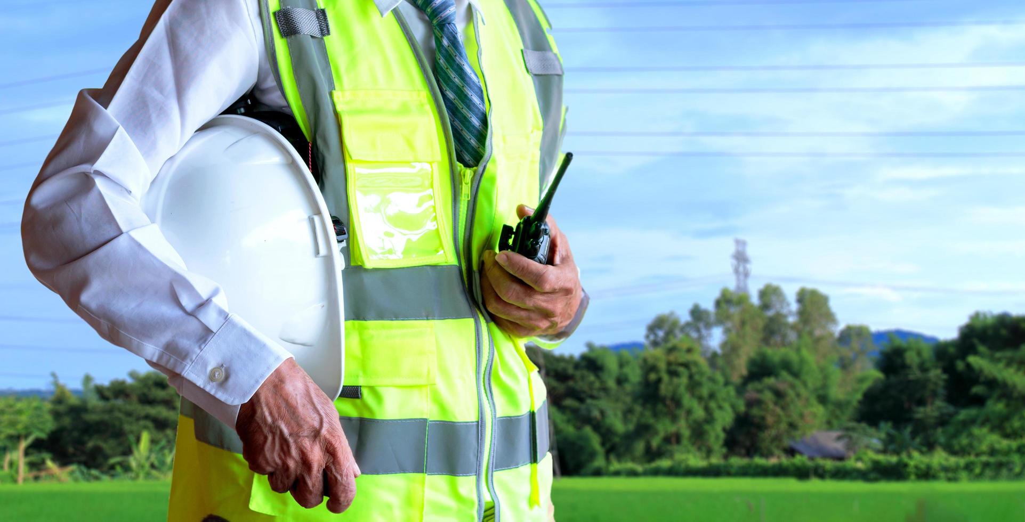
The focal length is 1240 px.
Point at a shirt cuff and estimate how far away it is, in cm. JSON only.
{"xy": [235, 364], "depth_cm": 105.7}
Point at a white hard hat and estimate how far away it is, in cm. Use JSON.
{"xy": [257, 236], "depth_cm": 114.0}
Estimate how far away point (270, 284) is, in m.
1.14
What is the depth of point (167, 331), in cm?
105.9
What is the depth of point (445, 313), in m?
1.28
